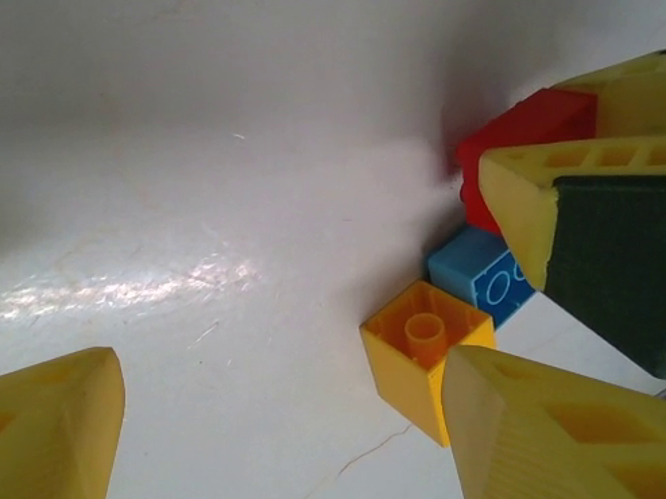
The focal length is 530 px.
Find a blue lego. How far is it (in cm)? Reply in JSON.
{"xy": [475, 266], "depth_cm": 18.1}
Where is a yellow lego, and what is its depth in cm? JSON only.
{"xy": [409, 336], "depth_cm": 17.5}
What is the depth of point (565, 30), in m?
0.212
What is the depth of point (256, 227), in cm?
15.0
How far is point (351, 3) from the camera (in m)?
0.149
